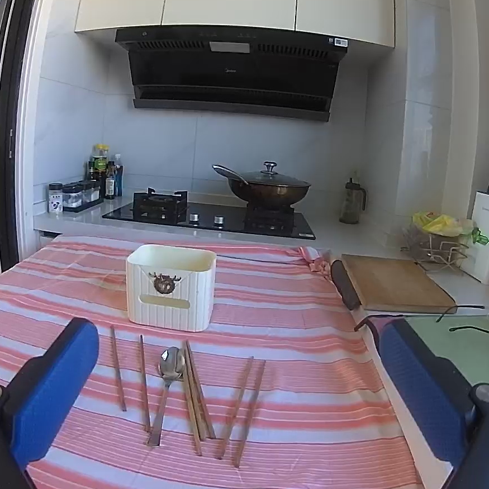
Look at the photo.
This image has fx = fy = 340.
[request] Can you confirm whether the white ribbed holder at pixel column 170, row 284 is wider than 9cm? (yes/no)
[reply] yes
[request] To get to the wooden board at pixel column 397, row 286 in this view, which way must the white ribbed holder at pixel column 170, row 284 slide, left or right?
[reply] right
